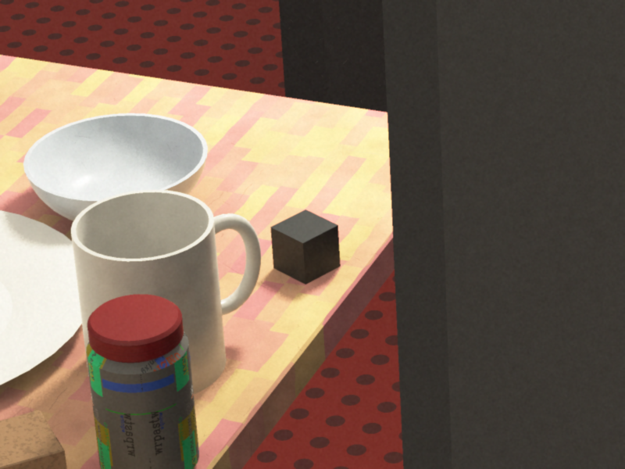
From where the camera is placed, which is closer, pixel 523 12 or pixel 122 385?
pixel 523 12

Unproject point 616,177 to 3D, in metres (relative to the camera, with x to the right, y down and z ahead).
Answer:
(0.134, -0.025, 1.090)

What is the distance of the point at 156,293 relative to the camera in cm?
151.0

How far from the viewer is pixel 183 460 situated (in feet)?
4.802

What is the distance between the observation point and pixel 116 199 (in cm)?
156.9

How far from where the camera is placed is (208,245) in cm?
152.4

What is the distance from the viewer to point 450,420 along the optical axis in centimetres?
92.7

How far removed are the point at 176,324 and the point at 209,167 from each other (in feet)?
1.305

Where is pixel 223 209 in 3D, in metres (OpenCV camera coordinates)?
(-0.063, -0.018, 1.758)

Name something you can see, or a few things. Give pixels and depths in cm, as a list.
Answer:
- block (305,246): 165.0 cm
- mug (167,274): 150.6 cm

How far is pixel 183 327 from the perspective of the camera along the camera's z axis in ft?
5.015

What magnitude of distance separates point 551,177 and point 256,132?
872mm

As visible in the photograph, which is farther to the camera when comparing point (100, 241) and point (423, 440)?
point (100, 241)

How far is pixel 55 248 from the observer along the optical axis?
1.695 metres

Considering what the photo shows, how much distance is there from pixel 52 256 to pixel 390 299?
1564 mm

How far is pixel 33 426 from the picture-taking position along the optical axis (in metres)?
1.440

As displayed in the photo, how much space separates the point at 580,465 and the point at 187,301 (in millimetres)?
462

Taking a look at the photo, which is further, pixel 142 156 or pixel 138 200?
pixel 142 156
